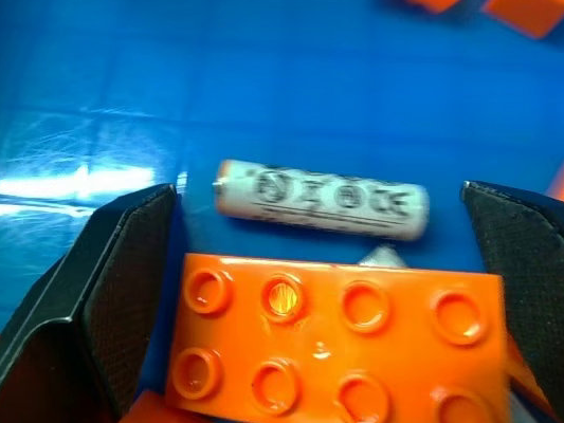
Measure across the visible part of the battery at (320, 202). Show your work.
True size ≈ 1.3 cm
Edges: (317, 229), (324, 173)
Apparent size = √((324 − 317)² + (229 − 173)²) = 56 px
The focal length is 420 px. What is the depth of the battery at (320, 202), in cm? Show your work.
Distance from the camera = focal length × true size ÷ apparent size = 420 × 1.3 ÷ 56 = 9.8 cm
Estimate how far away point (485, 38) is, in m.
0.123
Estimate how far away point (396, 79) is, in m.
0.118
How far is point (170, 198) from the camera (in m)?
0.096
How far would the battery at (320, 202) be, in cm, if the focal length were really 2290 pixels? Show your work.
Distance from the camera = focal length × true size ÷ apparent size = 2290 × 1.3 ÷ 56 = 53.2 cm
